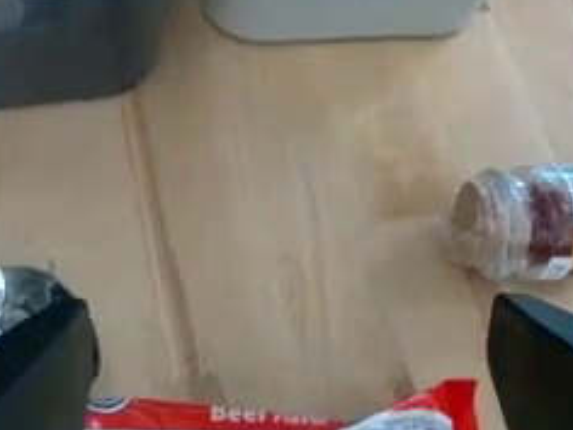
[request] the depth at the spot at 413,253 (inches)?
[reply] 11.8 in
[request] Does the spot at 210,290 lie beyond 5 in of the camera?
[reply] yes
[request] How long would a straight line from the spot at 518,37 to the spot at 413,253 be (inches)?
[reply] 4.9 in
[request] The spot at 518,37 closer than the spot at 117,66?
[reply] no
